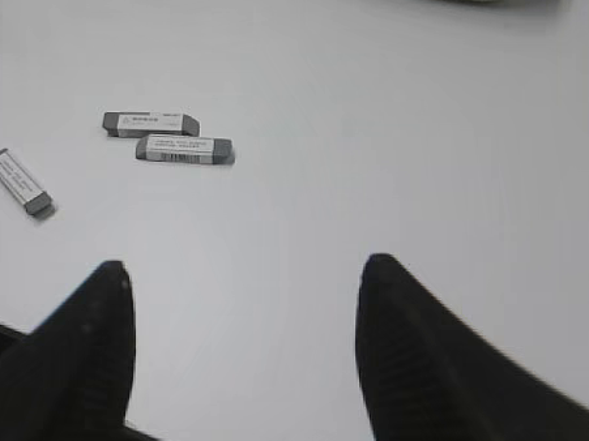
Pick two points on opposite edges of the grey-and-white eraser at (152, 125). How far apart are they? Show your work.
True span: about 6.3 cm
Edges: (103, 125), (199, 125)
Span in pixels = 199 - 103 = 96 px
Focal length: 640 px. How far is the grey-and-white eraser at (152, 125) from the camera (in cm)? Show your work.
Distance = focal length * true span / span in pixels = 640 * 6.3 / 96 = 42.0 cm
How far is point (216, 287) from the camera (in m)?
0.368
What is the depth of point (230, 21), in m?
0.504
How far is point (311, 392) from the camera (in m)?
0.334
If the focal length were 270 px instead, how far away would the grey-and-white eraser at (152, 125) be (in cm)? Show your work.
Distance = focal length * true span / span in pixels = 270 * 6.3 / 96 = 17.7 cm
